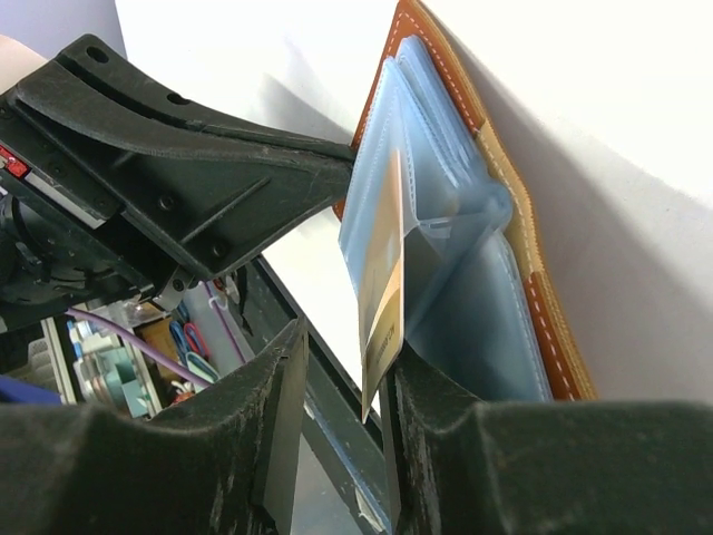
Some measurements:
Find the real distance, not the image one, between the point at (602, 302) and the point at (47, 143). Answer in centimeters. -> Somewhere around 18.8 cm.
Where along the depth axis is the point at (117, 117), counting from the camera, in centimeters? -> The depth is 15.7 cm.
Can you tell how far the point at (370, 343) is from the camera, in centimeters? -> Roughly 12.1 cm from the viewpoint.
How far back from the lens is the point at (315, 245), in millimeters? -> I'd estimate 252 mm.
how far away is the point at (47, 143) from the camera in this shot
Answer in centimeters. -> It's 15.4 cm away.
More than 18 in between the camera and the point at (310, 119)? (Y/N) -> N
